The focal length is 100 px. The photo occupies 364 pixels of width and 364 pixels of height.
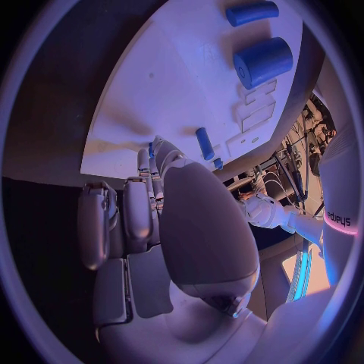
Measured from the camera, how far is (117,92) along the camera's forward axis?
7.2cm

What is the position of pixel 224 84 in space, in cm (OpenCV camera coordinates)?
(5.5, -9.3, 9.4)

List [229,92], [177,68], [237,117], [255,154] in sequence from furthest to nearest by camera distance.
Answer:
[255,154], [237,117], [229,92], [177,68]

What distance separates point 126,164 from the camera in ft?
0.614

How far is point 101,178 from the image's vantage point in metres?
0.193

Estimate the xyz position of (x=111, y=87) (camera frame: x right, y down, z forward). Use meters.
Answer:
(-0.062, -0.068, 0.066)

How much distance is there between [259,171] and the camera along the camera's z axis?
1.185 meters

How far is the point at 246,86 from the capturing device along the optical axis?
7.4 centimetres

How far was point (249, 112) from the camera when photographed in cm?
12.1

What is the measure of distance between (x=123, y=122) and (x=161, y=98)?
0.050 metres

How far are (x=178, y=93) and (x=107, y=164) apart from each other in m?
0.161

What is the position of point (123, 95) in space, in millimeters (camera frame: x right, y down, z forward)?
(-54, -67, 78)

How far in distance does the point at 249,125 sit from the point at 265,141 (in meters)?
0.210

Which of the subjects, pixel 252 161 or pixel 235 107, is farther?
pixel 252 161

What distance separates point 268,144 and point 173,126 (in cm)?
42.8

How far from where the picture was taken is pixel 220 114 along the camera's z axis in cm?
13.9

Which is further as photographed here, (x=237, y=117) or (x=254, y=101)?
(x=237, y=117)

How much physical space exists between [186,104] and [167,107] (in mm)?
25

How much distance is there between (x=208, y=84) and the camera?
0.093 meters

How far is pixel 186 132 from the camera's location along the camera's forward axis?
157mm

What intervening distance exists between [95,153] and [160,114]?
0.119 m

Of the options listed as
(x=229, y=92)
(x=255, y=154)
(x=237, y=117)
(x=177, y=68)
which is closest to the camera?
(x=177, y=68)

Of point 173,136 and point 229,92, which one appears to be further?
point 173,136
